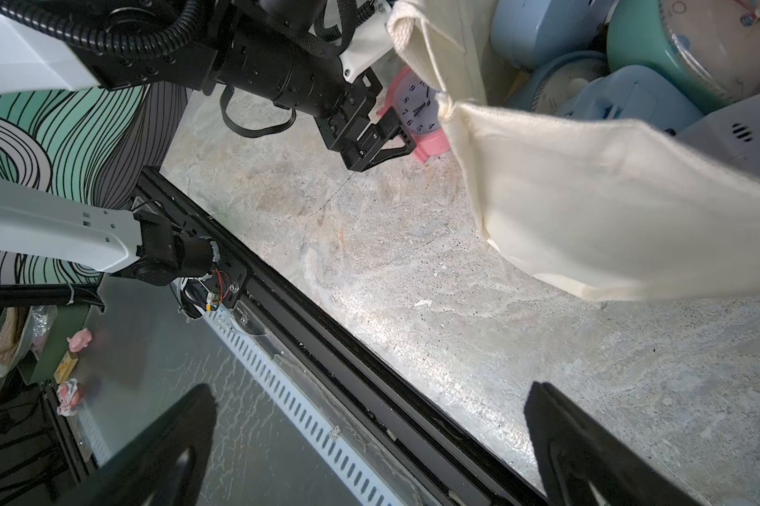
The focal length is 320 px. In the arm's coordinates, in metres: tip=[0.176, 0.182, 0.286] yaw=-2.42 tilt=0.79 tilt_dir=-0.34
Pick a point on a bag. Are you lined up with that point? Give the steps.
Bag: at (589, 212)
Spot straight below the gripper: (480, 324)
Gap right in the image: about 0.073 m
Gap up in the image: about 0.063 m
Image right, in the arm's axes = (cos(yaw), sin(yaw)) = (cos(-2.42), sin(-2.42)) = (-0.751, -0.661)
Image up, in the arm's axes = (-sin(yaw), cos(yaw)) = (0.661, -0.751)
Move = gap right * image right + gap up * image up = 0.073 * (-0.751, -0.661) + 0.063 * (0.661, -0.751) = (-0.013, -0.096) m
New position = tip + move = (0.176, 0.182) + (-0.013, -0.096) = (0.163, 0.086) m
Distance to move = sqrt((-0.013)^2 + (-0.096)^2) = 0.097 m
Lined up (within 0.02 m)? 0.097 >= 0.02, so no
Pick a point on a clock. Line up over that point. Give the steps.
Clock: at (419, 108)
Spot straight below the gripper: (480, 324)
Gap right in the image: about -0.055 m
Gap up in the image: about 0.239 m
Image right, in the arm's axes = (cos(yaw), sin(yaw)) = (cos(-2.42), sin(-2.42)) = (-0.751, -0.661)
Image up, in the arm's axes = (-sin(yaw), cos(yaw)) = (0.661, -0.751)
Move = gap right * image right + gap up * image up = -0.055 * (-0.751, -0.661) + 0.239 * (0.661, -0.751) = (0.199, -0.143) m
New position = tip + move = (0.176, 0.182) + (0.199, -0.143) = (0.375, 0.039) m
Distance to move = sqrt(0.199^2 + (-0.143)^2) = 0.245 m
Already lined up (within 0.02 m)? 0.245 >= 0.02, so no
